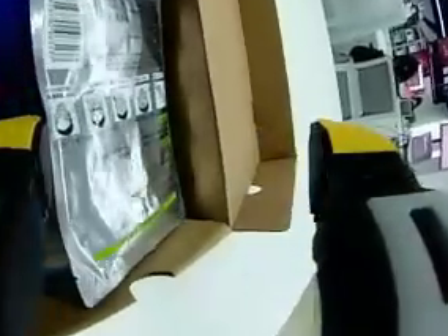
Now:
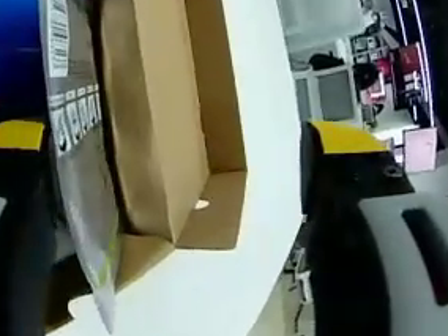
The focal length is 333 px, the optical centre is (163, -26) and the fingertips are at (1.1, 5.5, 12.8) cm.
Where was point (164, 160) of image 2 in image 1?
[223, 146]
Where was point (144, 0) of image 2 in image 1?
out of view
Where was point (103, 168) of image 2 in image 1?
[166, 155]
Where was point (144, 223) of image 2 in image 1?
[204, 207]
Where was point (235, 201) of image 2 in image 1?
[286, 186]
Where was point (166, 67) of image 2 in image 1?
[223, 55]
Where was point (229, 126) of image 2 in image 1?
[280, 115]
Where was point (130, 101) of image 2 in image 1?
[189, 89]
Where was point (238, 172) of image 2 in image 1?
[287, 159]
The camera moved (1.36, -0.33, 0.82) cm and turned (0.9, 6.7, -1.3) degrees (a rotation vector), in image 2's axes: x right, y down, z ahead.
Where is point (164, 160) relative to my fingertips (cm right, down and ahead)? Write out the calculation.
Same point in image 1: (223, 146)
Lens distortion: too large to triangulate
Estimated depth ~ 18.7 cm
Right of the camera ~ 0.1 cm
Down from the camera ~ 11.7 cm
From the fingertips = (right, down, depth) - fingertips = (0.1, 11.7, 18.7) - (1.1, 5.5, 12.8) = (-1.0, 6.2, 5.9) cm
Between the fingers? no
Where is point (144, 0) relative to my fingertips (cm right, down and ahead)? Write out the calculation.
Same point in image 1: out of view, so can't triangulate
Estimated depth ~ 22.6 cm
Right of the camera = (x - centre x) * depth / focal length = (144 - 163) * 22.6 / 333 = -1.3 cm
Down from the camera = (y - centre y) * depth / focal length = (0 - (-26)) * 22.6 / 333 = 1.8 cm
From the fingertips = (right, down, depth) - fingertips = (-1.3, 1.8, 22.6) - (1.1, 5.5, 12.8) = (-2.4, -3.7, 9.8) cm
Between the fingers? no
